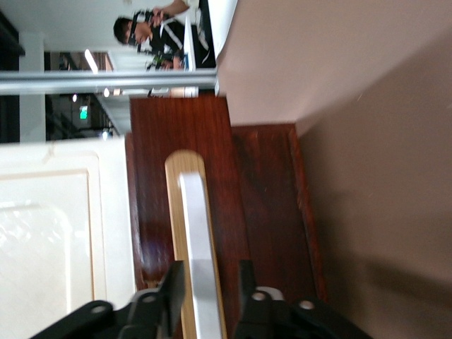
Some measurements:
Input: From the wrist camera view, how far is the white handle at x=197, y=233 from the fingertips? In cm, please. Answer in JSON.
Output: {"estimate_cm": 1.9}
